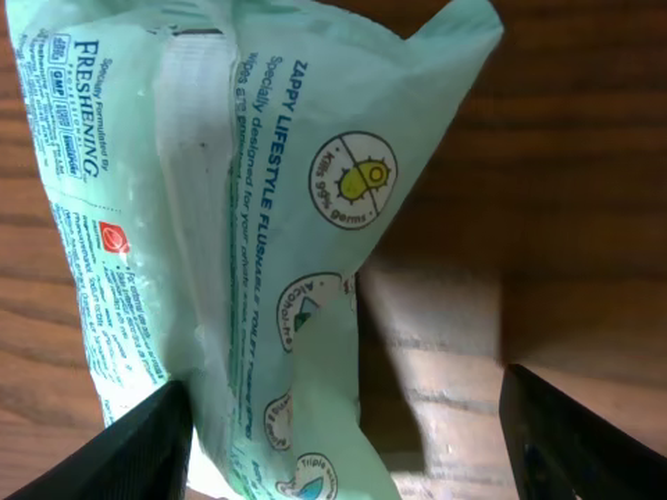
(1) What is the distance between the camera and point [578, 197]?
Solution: 0.092 m
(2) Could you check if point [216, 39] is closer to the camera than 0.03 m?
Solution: No
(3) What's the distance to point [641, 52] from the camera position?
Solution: 0.083 m
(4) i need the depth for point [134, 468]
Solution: 0.070 m
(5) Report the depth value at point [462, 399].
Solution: 0.109 m
